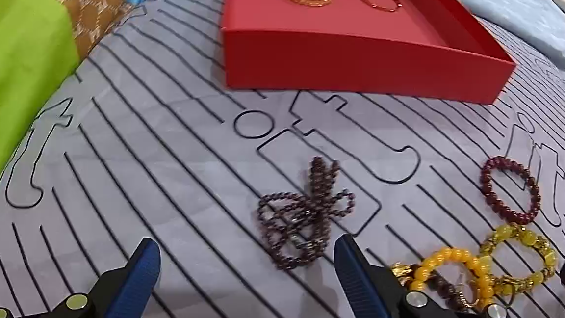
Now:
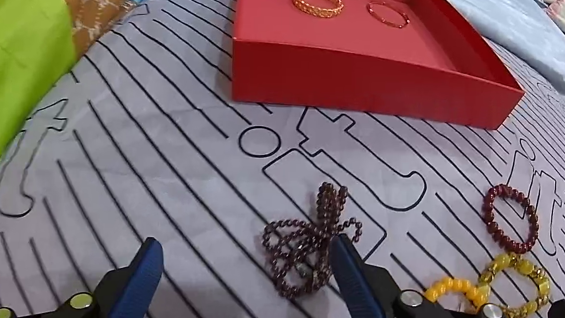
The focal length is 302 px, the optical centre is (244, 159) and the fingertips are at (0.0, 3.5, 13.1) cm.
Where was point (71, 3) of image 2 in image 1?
[71, 9]
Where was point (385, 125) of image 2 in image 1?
[377, 103]
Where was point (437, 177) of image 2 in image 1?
[431, 150]
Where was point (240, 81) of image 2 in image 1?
[233, 69]
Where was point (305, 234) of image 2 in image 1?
[299, 207]
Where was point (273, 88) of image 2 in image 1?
[266, 74]
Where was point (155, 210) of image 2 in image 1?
[156, 193]
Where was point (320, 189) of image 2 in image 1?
[312, 163]
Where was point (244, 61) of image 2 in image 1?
[236, 49]
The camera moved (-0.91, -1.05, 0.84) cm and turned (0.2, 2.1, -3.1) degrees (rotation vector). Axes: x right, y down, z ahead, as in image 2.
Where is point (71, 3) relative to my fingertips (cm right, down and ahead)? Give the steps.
Same point in image 1: (71, 9)
Lens distortion: too large to triangulate
Depth by eye ≈ 19.9 cm
Right of the camera ≈ -14.6 cm
Down from the camera ≈ -13.2 cm
From the fingertips = (right, down, depth) - fingertips = (-14.6, -13.2, 19.9) - (0.0, 3.5, 13.1) = (-14.6, -16.7, 6.8) cm
If I closed now, would that point be between the fingertips? no
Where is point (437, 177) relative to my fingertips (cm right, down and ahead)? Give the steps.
Same point in image 1: (431, 150)
Lens distortion: too large to triangulate
Depth by eye ≈ 17.3 cm
Right of the camera ≈ 13.0 cm
Down from the camera ≈ 1.2 cm
From the fingertips = (right, down, depth) - fingertips = (13.0, 1.2, 17.3) - (0.0, 3.5, 13.1) = (13.0, -2.3, 4.2) cm
If I closed now, would that point be between the fingertips? no
